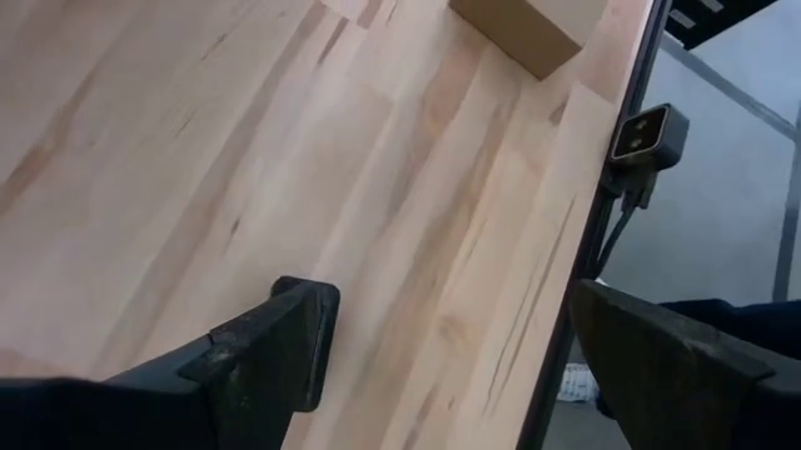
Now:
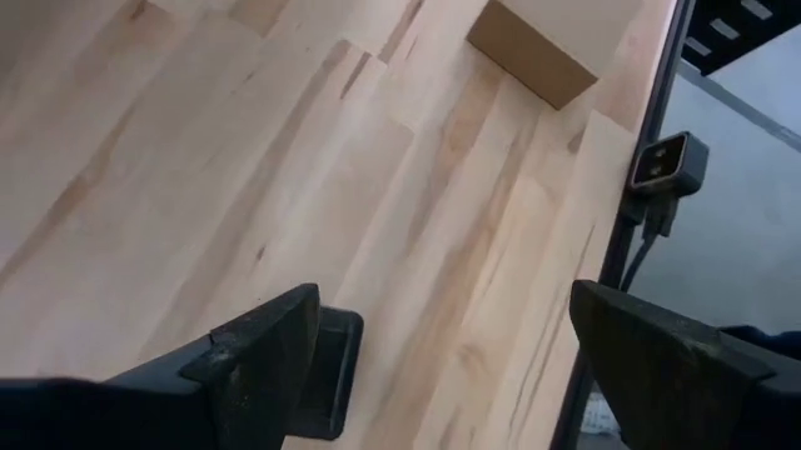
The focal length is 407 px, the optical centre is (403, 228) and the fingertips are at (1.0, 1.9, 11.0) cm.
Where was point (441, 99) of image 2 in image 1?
[421, 67]
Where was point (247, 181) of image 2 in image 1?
[220, 150]
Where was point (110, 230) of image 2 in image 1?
[75, 201]
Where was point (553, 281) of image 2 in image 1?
[533, 253]
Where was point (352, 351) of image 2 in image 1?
[328, 324]
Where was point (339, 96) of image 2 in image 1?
[316, 63]
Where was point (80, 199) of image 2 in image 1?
[41, 168]
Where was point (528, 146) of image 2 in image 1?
[510, 117]
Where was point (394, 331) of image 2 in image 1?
[373, 304]
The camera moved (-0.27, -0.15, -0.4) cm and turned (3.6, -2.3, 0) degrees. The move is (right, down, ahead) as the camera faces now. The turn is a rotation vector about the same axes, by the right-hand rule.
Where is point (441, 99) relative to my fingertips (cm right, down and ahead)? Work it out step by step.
Match in image 1: (421, 67)
Lens distortion: small
With the camera's turn undone = (421, 67) rotated by (-3.6, 2.3, 0) degrees = (437, 96)
Parallax in x = 437 − 441 = -4 px, too small to triangulate
Depth ≈ 32.6 cm
Right of the camera = (x − centre x) × depth / focal length = (441 − 403) × 32.6 / 407 = 3.0 cm
Down from the camera = (y − centre y) × depth / focal length = (99 − 228) × 32.6 / 407 = -10.3 cm
From the fingertips = (right, down, depth) − fingertips = (3.0, -10.3, 32.6) − (1.0, 1.9, 11.0) = (2.0, -12.2, 21.6) cm
Between the fingers? no
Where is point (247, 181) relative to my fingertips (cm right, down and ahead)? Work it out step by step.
Match in image 1: (220, 150)
Lens distortion: small
With the camera's turn undone = (220, 150) rotated by (-3.6, 2.3, 0) degrees = (241, 177)
Parallax in x = 241 − 247 = -6 px, too small to triangulate
Depth ≈ 27.1 cm
Right of the camera = (x − centre x) × depth / focal length = (247 − 403) × 27.1 / 407 = -10.4 cm
Down from the camera = (y − centre y) × depth / focal length = (181 − 228) × 27.1 / 407 = -3.1 cm
From the fingertips = (right, down, depth) − fingertips = (-10.4, -3.1, 27.1) − (1.0, 1.9, 11.0) = (-11.4, -5.0, 16.1) cm
Between the fingers? no
